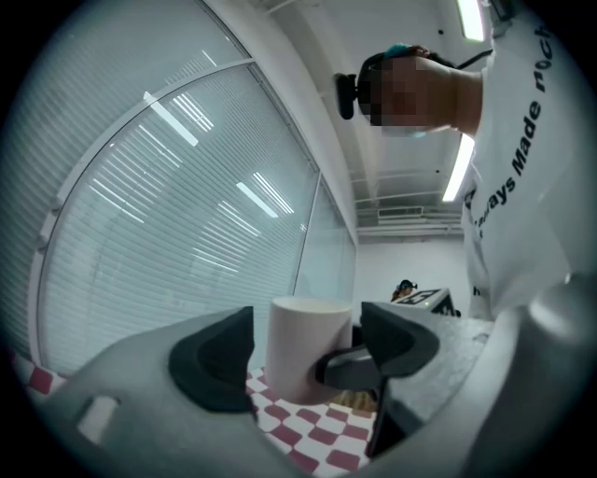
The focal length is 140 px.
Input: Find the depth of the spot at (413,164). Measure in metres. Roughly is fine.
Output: 1.9 m from the camera.
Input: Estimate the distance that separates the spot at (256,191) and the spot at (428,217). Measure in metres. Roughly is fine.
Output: About 3.3 m apart.
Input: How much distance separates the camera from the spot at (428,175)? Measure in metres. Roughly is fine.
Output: Approximately 2.0 m.
